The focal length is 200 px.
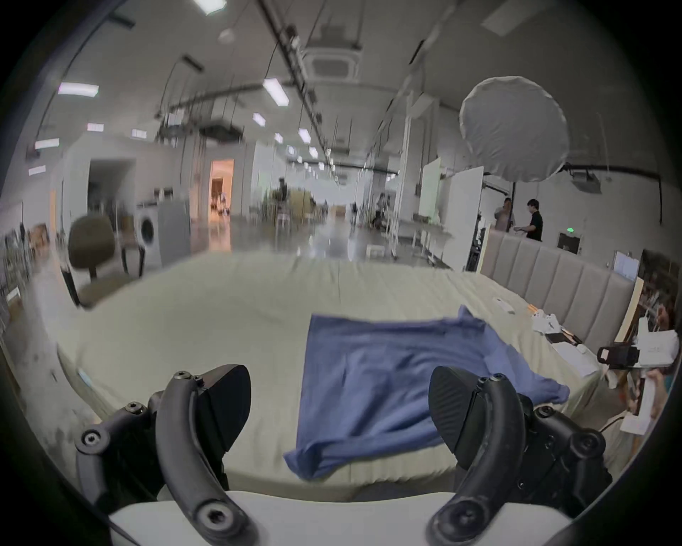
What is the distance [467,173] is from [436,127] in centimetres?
347.9

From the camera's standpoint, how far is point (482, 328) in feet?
1.59

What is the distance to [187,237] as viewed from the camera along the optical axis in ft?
6.87

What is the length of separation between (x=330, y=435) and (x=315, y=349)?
0.20 metres

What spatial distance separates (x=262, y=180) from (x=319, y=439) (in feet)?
24.94

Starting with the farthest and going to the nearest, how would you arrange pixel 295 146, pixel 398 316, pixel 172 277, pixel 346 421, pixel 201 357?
pixel 295 146
pixel 172 277
pixel 398 316
pixel 201 357
pixel 346 421

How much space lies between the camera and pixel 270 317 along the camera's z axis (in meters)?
0.50

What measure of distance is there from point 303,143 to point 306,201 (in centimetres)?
248.1

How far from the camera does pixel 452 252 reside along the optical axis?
341.5 centimetres

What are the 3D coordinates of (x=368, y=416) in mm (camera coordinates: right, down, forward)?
(40, 210, 249)

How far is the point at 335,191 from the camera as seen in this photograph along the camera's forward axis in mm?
7145

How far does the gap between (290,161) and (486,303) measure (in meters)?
7.91

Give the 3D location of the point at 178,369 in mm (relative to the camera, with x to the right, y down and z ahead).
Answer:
(-308, 180, 273)

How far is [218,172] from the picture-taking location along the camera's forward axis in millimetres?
5890

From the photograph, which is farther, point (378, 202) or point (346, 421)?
point (378, 202)

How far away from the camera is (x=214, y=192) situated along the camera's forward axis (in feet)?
19.95

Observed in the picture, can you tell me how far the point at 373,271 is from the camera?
3.168 ft

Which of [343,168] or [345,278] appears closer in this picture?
[345,278]

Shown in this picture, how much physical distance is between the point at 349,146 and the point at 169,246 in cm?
712.8

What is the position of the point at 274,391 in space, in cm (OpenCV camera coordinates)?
(-11.1, 19.4, 28.7)

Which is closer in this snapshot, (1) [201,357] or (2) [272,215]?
(1) [201,357]

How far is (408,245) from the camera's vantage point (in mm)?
5035

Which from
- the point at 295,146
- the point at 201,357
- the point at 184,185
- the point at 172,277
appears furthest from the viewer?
the point at 295,146
